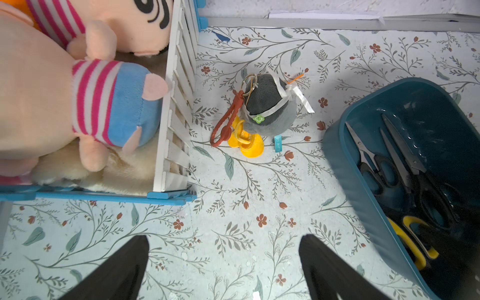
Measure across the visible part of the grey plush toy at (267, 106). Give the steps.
Physical size ≈ 6.6 cm
Opposite edges: (249, 98), (294, 120)
Size in the image = √((294 - 249)² + (120 - 98)²) = 50 px
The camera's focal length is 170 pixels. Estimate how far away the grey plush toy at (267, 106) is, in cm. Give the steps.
Depth = focal length · physical size / size in the image = 170 · 6.6 / 50 = 22.4 cm
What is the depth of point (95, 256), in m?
0.243
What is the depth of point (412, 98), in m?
0.236
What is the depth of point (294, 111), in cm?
21.9
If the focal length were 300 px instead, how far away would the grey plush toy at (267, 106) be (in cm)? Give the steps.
Depth = focal length · physical size / size in the image = 300 · 6.6 / 50 = 39.6 cm
